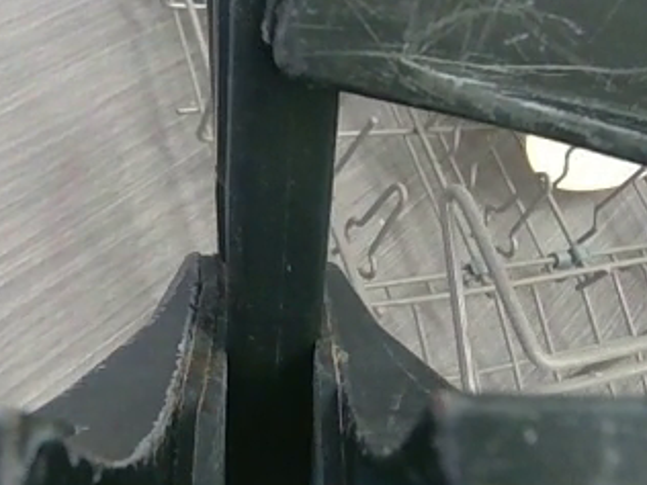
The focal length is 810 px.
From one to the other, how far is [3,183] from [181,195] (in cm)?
10.7

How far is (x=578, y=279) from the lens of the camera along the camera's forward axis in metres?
0.58

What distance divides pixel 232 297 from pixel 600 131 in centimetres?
4.5

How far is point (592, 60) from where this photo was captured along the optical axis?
84 millimetres

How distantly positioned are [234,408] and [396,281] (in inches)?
16.64

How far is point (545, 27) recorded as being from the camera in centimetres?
8.2

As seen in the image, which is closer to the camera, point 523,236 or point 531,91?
point 531,91

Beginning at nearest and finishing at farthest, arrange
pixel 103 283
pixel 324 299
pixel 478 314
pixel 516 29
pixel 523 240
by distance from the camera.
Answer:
pixel 516 29, pixel 324 299, pixel 103 283, pixel 478 314, pixel 523 240

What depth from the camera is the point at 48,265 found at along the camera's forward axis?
17.77 inches

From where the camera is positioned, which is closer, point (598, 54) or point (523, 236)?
point (598, 54)

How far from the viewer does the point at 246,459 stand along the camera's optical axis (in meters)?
0.11

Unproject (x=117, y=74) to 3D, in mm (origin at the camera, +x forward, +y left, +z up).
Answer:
(531, 139, 114)

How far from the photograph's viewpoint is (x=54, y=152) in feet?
1.59

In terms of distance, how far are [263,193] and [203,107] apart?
47.1cm

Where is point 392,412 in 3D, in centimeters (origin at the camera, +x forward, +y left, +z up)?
(7.9, -0.6, -1.6)

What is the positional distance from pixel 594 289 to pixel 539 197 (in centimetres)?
7.5

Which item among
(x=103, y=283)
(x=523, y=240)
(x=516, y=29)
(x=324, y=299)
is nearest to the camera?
(x=516, y=29)

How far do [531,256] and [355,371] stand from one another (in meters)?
0.51

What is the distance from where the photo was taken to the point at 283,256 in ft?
0.30

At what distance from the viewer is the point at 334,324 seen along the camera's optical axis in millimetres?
106

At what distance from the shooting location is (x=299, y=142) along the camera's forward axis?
0.09 meters

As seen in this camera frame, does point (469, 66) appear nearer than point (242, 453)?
Yes

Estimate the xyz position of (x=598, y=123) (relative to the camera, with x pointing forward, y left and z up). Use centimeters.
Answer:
(8.4, -2.9, 1.2)
